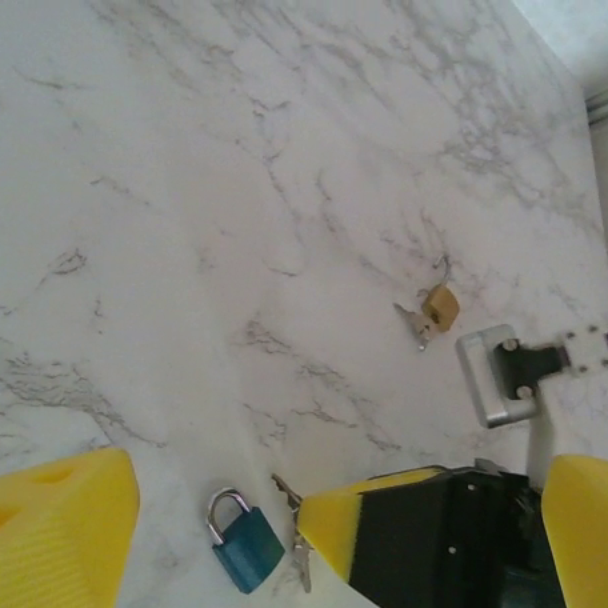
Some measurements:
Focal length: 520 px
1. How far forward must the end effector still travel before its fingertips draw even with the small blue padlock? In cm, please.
6.9 centimetres
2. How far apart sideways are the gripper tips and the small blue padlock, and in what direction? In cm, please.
Left 3.7 centimetres
